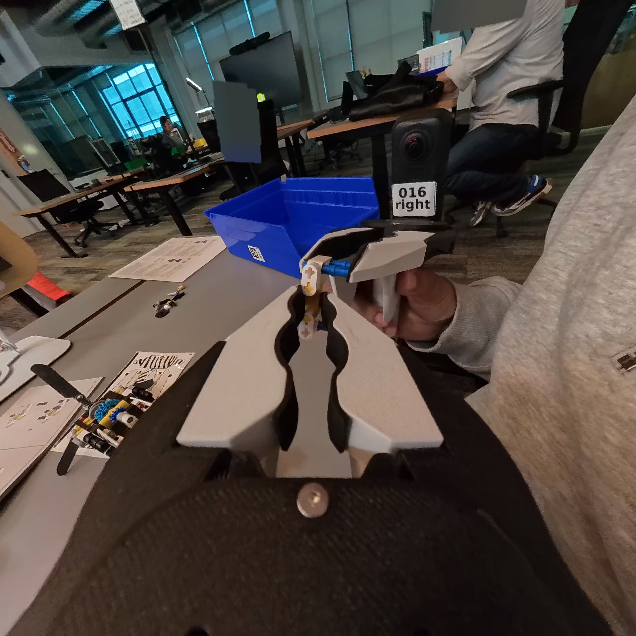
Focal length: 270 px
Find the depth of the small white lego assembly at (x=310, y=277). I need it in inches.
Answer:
5.4 inches.
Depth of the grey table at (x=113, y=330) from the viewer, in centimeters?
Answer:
47.7 centimeters.
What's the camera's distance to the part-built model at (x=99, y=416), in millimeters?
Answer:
240 millimeters.
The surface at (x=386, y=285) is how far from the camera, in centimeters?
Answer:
17.3 centimeters.
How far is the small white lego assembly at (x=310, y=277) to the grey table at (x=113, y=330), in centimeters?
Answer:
49.8 centimeters.
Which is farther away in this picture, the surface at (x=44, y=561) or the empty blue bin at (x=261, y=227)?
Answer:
The empty blue bin at (x=261, y=227).
